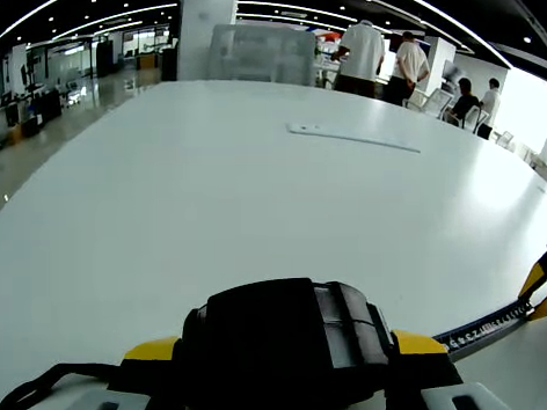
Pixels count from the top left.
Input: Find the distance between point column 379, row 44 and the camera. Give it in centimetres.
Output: 232.8 cm
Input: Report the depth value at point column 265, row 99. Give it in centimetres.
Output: 63.0 cm
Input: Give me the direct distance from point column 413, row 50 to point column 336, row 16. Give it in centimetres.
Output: 390.0 cm
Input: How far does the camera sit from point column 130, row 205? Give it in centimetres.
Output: 22.3 cm
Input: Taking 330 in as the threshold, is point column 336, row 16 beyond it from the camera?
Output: no
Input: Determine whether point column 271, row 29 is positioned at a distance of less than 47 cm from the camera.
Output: no
